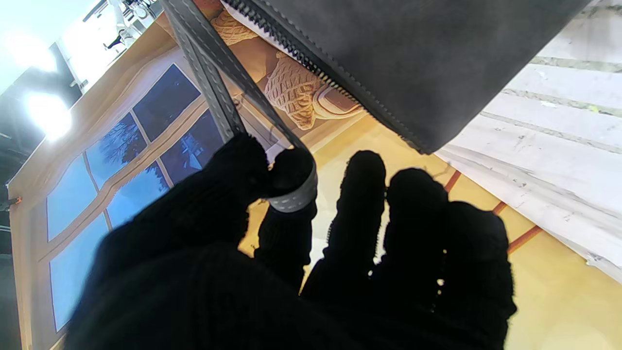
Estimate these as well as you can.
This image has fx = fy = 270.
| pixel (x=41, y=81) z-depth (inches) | 139 |
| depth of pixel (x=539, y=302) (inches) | 16 |
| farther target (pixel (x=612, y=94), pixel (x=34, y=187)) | pixel (x=34, y=187) |
